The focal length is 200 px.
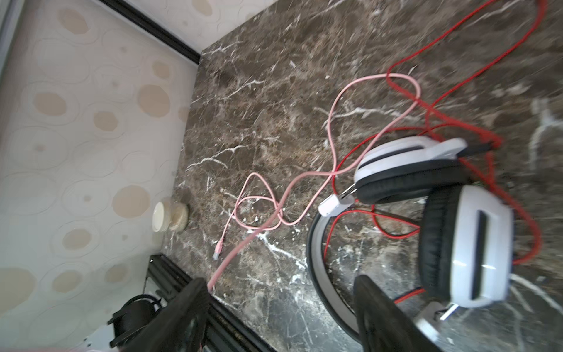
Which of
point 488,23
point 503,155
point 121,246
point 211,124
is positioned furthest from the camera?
point 121,246

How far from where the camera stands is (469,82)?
23.6cm

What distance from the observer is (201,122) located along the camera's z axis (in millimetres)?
654

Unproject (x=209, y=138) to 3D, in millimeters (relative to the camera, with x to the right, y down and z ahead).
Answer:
(-220, -102, 605)

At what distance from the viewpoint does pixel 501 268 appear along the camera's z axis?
138 millimetres

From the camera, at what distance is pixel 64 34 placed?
1.760ft

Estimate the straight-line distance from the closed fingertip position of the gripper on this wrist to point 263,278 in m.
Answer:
0.32

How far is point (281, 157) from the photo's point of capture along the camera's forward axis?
40.5cm

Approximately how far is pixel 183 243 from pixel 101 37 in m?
0.63

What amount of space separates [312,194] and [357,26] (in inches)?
11.28

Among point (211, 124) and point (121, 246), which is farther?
point (121, 246)

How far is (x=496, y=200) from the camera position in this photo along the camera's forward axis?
0.516 feet

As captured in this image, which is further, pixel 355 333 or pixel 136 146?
pixel 136 146

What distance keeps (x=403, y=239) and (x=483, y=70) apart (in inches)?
8.15

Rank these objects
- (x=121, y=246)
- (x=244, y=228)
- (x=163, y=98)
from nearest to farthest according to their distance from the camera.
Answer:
(x=244, y=228), (x=121, y=246), (x=163, y=98)

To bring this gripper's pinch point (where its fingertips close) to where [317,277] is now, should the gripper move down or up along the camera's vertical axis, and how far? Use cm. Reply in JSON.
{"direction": "down", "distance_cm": 8.9}

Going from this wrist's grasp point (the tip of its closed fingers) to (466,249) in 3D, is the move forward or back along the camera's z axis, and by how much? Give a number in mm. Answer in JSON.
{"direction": "forward", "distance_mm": 48}

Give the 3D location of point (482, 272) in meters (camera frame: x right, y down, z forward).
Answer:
(0.144, 0.066, 0.140)

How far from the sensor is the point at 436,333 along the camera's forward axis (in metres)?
0.17

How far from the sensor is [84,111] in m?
0.57

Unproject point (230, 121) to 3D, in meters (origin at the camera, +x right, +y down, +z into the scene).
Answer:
(-0.141, -0.136, 0.548)

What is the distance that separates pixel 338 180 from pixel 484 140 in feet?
0.56

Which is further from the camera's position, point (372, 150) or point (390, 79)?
point (390, 79)

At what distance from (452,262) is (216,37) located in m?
0.81

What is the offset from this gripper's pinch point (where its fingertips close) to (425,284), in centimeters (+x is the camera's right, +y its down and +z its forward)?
(12.1, 3.6, 7.1)

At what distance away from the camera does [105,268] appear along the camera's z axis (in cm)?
63.0

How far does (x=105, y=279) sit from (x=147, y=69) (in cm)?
66.5
